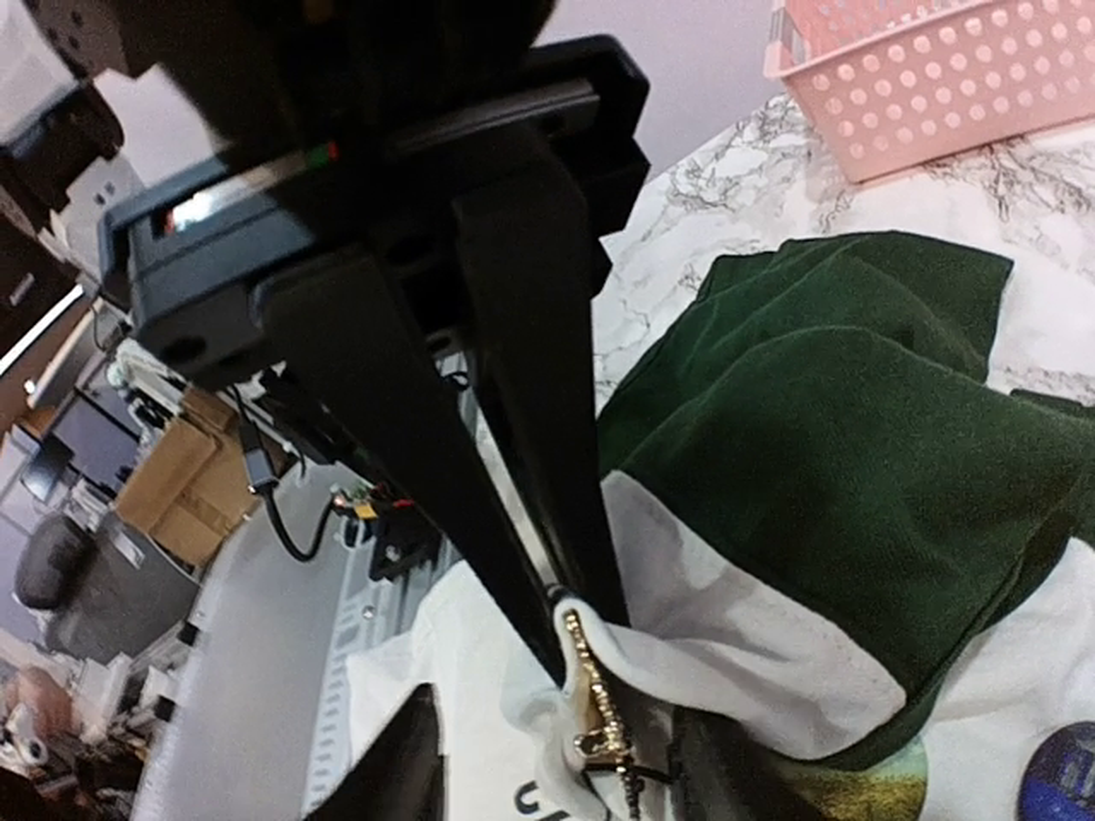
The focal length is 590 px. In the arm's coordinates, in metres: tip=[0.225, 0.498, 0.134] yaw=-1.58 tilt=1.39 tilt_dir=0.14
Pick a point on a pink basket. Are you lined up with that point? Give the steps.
Pink basket: pixel (907, 84)
Where the gripper would land, going straight down: (573, 716)
Error right in the image: about 0.195 m
Error up in the image: about 0.236 m
Image right, in the arm's axes = (cos(yaw), sin(yaw)) = (cos(-1.58), sin(-1.58)) = (-0.009, -1.000)
Image up, in the arm's axes = (-sin(yaw), cos(yaw)) = (1.000, -0.009)
Move = error right * image right + error up * image up = 0.195 * (-0.009, -1.000) + 0.236 * (1.000, -0.009) = (0.234, -0.197) m
New position = tip + move = (0.225, 0.498) + (0.234, -0.197) = (0.459, 0.301) m
Distance to move = sqrt(0.234^2 + (-0.197)^2) = 0.306 m
Lined up (within 0.02 m)? 0.306 >= 0.02, so no
